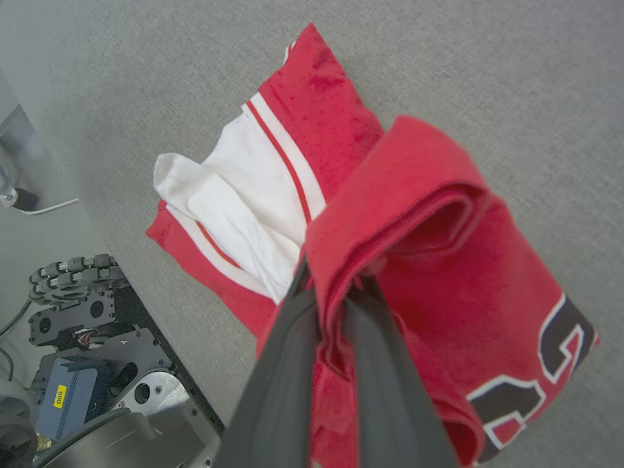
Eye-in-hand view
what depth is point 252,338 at It's 0.219 meters away.
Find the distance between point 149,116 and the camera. 0.281 meters or so.
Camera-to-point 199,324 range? It's 0.239 meters away.
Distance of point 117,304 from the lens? About 0.505 meters from the camera.
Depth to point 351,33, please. The depth is 0.233 meters.
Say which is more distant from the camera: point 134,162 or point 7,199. Point 7,199 is further.
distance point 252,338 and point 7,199 Around 0.913 meters.
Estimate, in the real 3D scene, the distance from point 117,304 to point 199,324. Close to 0.346 meters.
